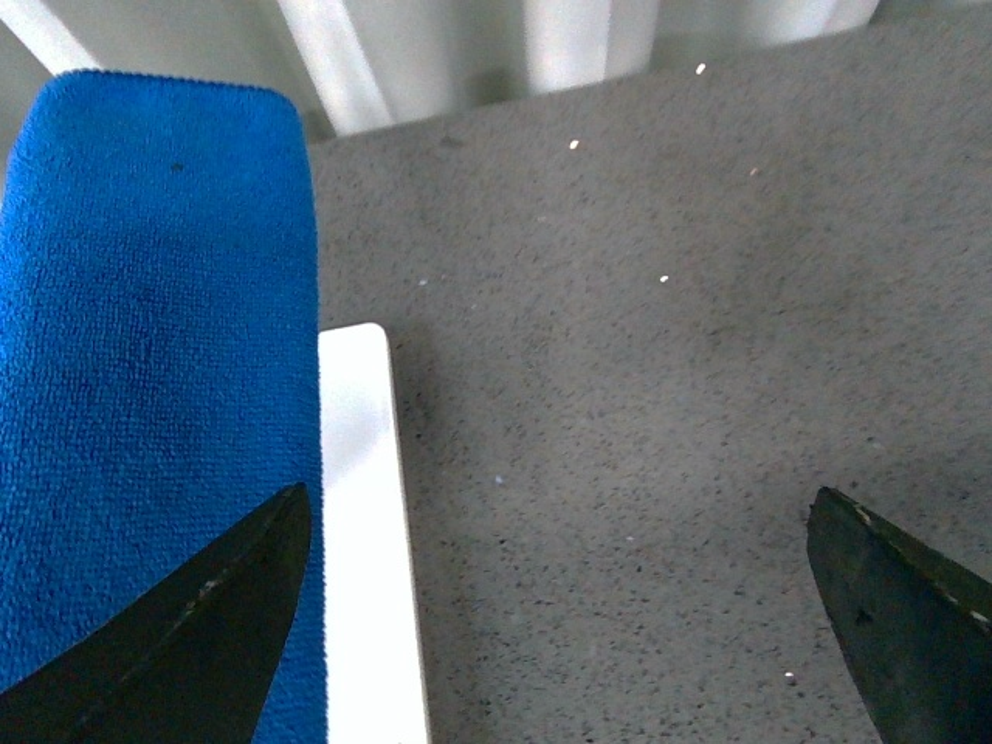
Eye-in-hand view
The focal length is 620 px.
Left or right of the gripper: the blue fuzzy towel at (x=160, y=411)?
left
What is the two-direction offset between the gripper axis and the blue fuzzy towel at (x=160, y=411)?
105 mm left, 26 mm down
